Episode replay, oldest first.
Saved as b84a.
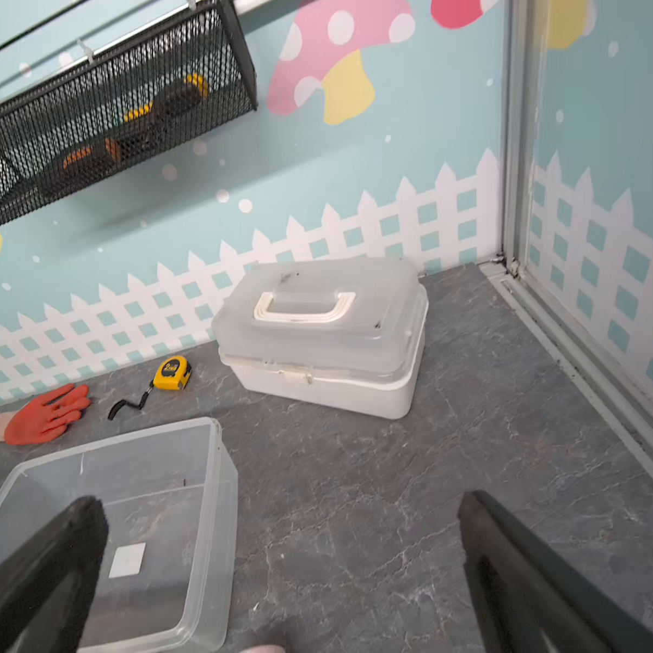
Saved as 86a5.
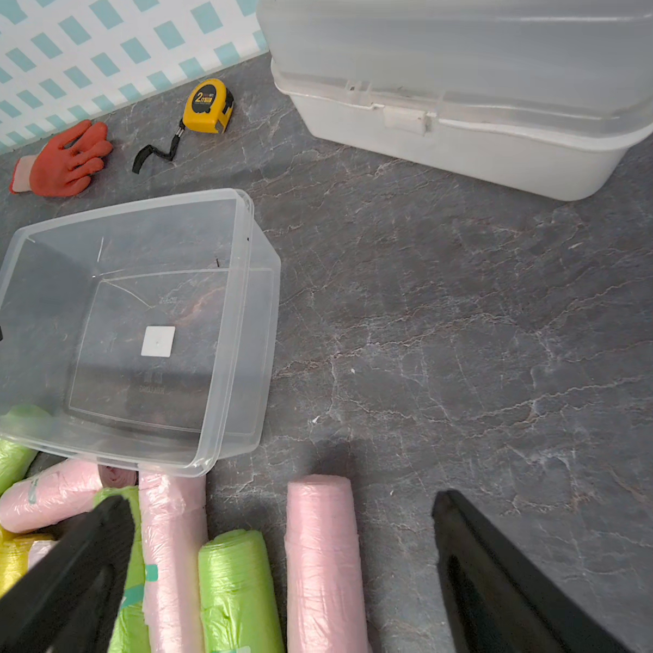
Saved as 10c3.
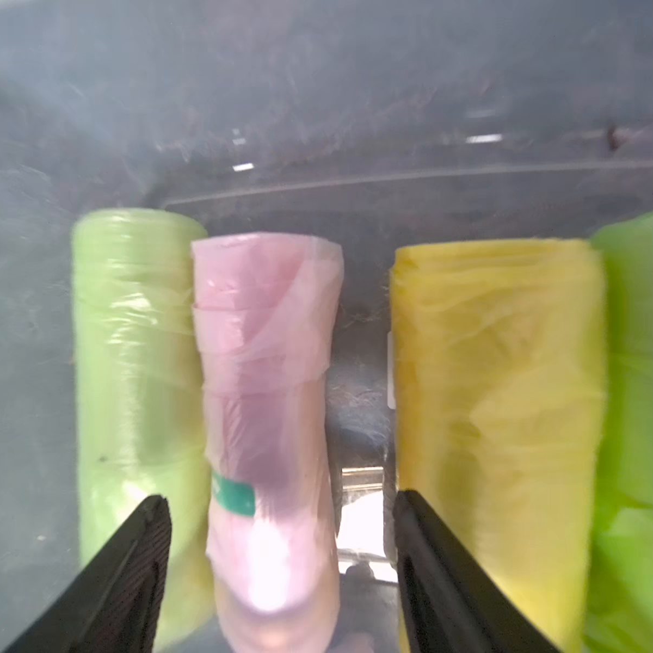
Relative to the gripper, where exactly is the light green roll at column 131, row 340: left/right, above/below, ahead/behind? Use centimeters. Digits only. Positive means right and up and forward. (-5.0, 2.6, 4.4)
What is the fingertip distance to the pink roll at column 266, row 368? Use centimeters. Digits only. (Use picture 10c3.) 4.0
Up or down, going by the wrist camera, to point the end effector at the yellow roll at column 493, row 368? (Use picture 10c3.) up
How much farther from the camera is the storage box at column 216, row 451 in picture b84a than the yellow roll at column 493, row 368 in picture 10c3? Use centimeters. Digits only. 29.8
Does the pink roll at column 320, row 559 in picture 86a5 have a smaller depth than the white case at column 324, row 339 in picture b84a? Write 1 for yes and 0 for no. 1
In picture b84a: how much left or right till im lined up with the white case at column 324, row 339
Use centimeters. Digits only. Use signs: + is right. 4.9
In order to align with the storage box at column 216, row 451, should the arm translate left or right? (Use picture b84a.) left
